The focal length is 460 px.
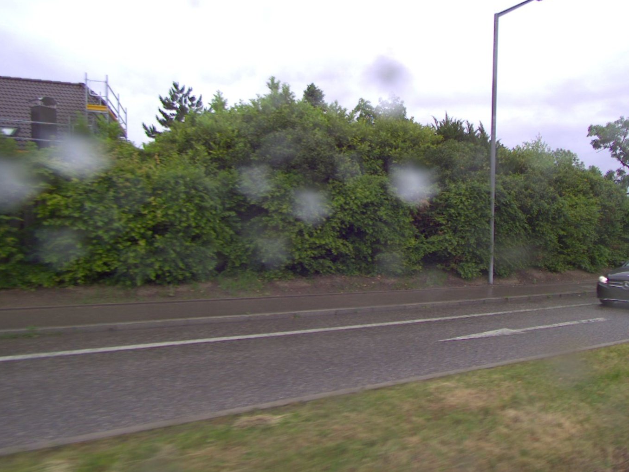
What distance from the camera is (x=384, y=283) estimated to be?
12171 mm

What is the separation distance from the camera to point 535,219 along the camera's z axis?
15.5 meters

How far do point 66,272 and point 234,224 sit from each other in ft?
11.9

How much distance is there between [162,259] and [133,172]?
183 centimetres

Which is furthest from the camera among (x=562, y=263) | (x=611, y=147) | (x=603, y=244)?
(x=611, y=147)

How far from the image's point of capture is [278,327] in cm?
1133

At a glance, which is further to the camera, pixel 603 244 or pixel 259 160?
pixel 603 244

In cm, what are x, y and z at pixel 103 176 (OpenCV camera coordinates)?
(-416, -113, 943)

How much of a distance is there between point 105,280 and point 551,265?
14.6m

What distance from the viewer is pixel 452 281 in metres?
13.5

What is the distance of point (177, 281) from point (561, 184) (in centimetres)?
1444

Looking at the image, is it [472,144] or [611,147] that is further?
[611,147]

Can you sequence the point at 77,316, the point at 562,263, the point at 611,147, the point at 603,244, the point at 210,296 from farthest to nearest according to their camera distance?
the point at 611,147, the point at 603,244, the point at 562,263, the point at 210,296, the point at 77,316

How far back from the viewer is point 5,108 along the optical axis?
19.0m

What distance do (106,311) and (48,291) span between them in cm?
109

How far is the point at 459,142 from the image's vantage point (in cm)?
1508

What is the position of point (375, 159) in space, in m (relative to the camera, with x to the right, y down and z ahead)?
(2.00, -2.40, 14.88)

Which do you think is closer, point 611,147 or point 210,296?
point 210,296

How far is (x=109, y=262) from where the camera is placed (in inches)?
371

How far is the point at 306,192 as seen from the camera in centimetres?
1149

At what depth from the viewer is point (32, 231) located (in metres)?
9.43

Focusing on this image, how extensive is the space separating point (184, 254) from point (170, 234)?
0.57 m

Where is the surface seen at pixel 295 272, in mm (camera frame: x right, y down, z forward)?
(-477, 884, 11743)
